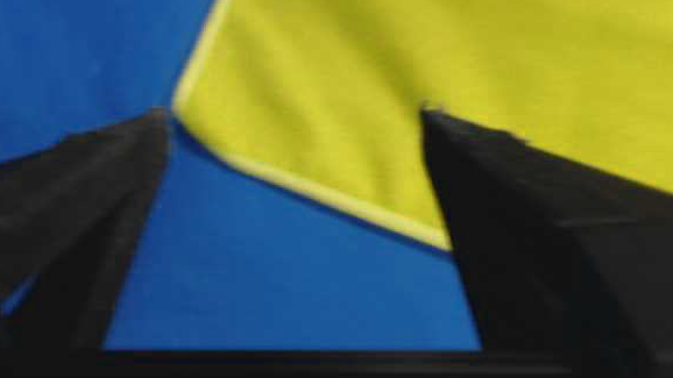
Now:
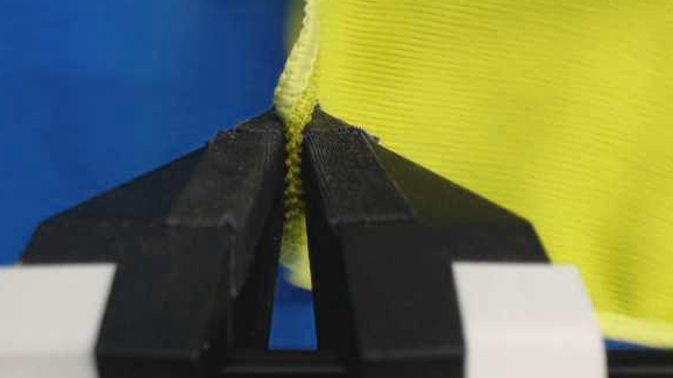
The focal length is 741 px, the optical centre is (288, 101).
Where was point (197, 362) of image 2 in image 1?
on the gripper
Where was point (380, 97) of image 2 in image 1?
[332, 92]
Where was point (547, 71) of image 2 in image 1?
[441, 96]
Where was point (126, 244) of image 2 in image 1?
on the gripper
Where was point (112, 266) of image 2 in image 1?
on the gripper
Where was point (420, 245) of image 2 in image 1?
on the gripper
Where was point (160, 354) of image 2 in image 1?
on the gripper
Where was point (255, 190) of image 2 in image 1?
on the gripper
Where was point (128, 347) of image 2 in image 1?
on the gripper
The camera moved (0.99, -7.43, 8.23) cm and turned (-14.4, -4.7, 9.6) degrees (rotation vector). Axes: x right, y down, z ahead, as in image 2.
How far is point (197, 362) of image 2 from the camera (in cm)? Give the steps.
Match in image 1: it moves with the camera, so can't triangulate
Estimated depth ≈ 7.1 cm
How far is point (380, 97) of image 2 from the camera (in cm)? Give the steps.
Match in image 1: (332, 92)
Lens distortion: small
Without the rotation = (332, 92) rotated by (14.4, 4.7, -9.6) degrees = (378, -112)
Disparity in y = -112 − 97 = -209 px
Pixels from centre = -112 − 101 = -213 px
Depth = (focal length × move down − pixels from centre × move ahead) ÷ disparity = (741 × (-7.43) − (-213) × 8.23) ÷ (-209) = (-5505.63 − (-1752.99)) ÷ (-209) = -3752.64 ÷ (-209) = 18.0 cm
